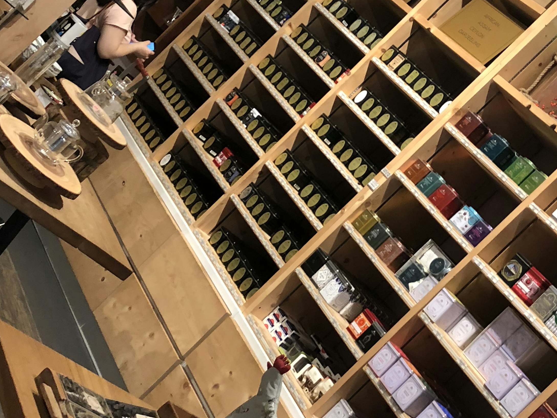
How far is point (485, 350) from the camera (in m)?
3.10
